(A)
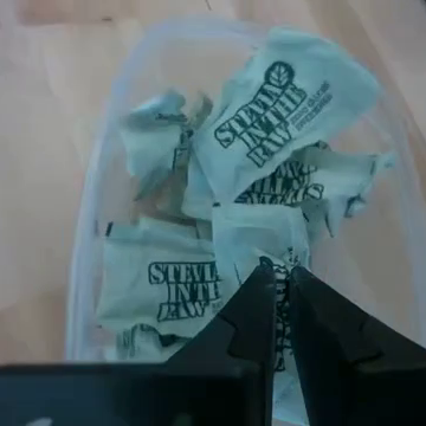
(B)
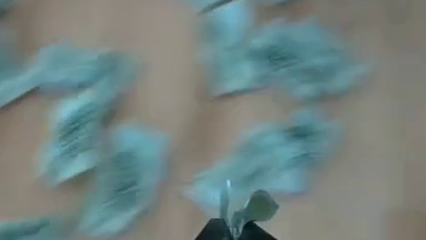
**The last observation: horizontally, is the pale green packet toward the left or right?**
left

